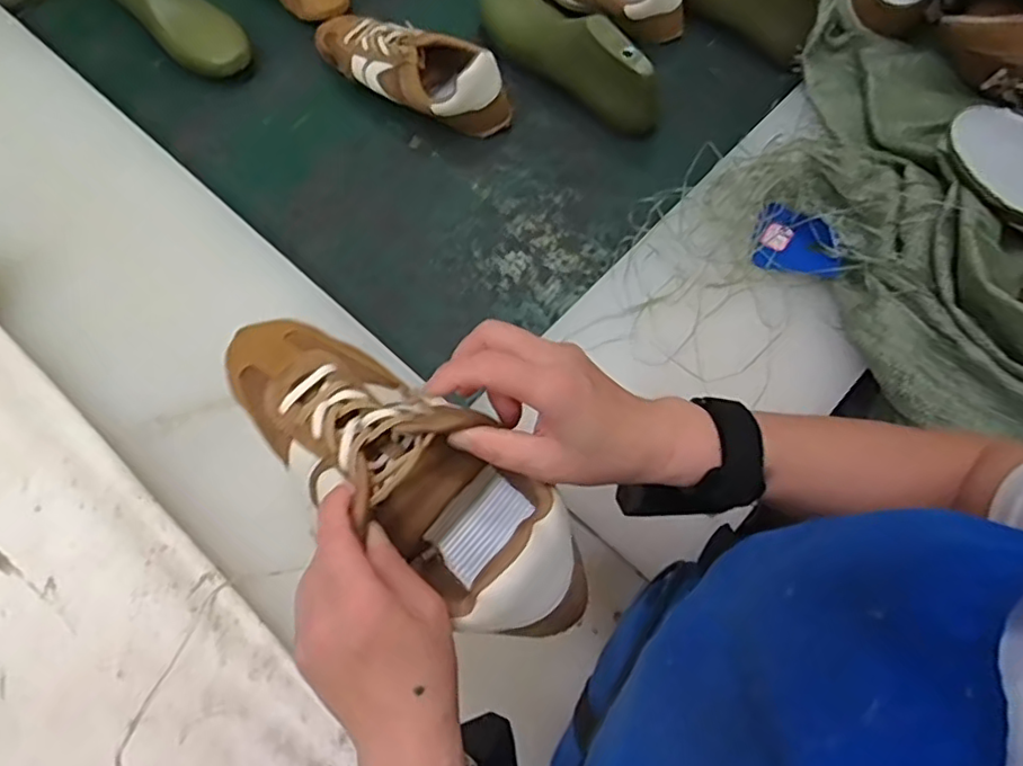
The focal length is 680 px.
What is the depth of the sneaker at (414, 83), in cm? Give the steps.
Edge pixels: (317, 27), (513, 115)
True span parallel to the image plane ≈ 24.9 cm
Span in the image = √((513 - 317)² + (115 - 27)²) = 215 px
Depth = focal length · true span / span in the image = 680 · 24.9 / 215 = 78.8 cm
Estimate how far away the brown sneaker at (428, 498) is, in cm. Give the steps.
Edge pixels: (242, 328), (580, 621)
True span parallel to the image plane ≈ 26.1 cm
Span in the image = √((580 - 242)² + (621 - 328)²) = 447 px
Depth = focal length · true span / span in the image = 680 · 26.1 / 447 = 39.7 cm
